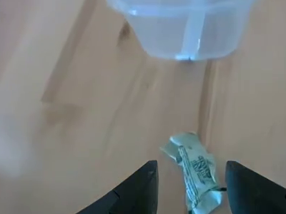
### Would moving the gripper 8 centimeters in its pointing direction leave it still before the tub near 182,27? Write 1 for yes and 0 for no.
0

